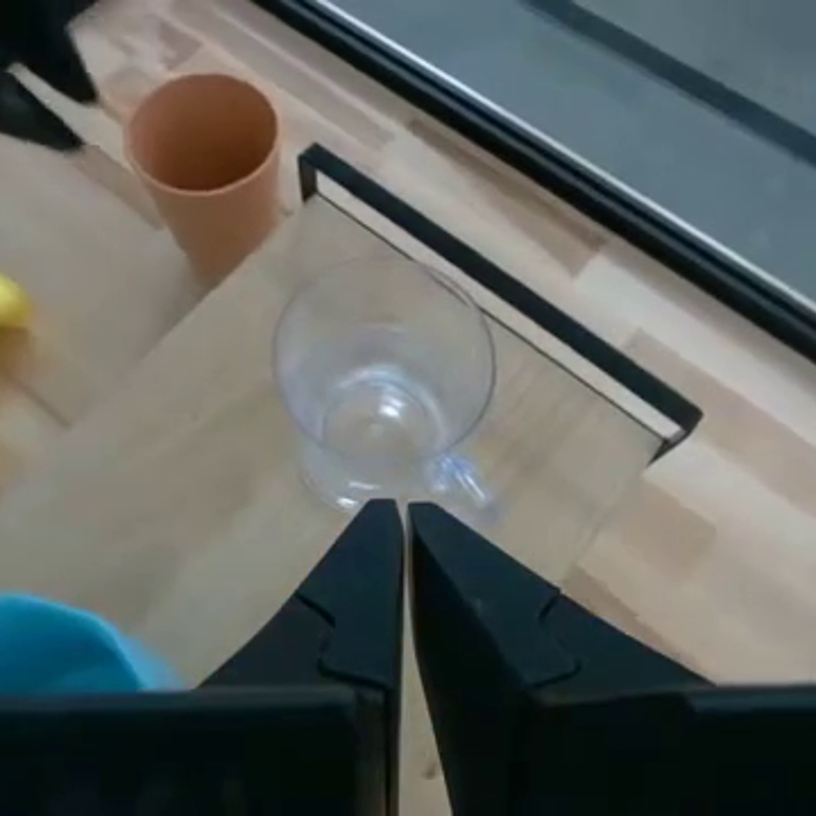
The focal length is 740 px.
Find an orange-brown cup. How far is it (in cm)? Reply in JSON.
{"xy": [205, 121], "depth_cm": 44.8}
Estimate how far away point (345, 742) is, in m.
0.035
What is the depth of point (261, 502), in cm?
30.5
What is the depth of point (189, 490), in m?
0.306
